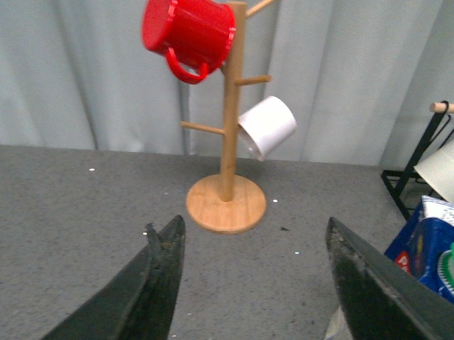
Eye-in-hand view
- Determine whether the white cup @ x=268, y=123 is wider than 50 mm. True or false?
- True.
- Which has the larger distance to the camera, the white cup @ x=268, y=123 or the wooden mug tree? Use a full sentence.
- Given the white cup @ x=268, y=123 and the wooden mug tree, the farther one from the lens is the wooden mug tree.
